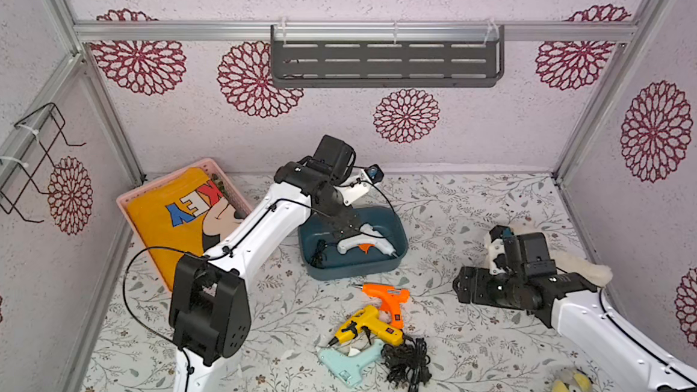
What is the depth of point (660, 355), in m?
0.49
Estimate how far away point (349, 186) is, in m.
0.84
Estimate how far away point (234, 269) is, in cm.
56.1
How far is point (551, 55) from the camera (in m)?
1.03
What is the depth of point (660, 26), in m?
0.92
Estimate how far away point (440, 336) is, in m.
0.94
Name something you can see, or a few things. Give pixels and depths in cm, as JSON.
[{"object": "black cord of white gun", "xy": [317, 262], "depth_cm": 102.6}, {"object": "orange hot glue gun", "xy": [391, 298], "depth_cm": 97.9}, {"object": "mint green hot glue gun", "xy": [348, 368], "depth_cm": 87.8}, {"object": "black bundled power cords", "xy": [407, 364], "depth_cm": 87.4}, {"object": "yellow hot glue gun", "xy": [367, 319], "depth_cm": 94.0}]
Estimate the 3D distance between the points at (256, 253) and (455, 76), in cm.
62.7
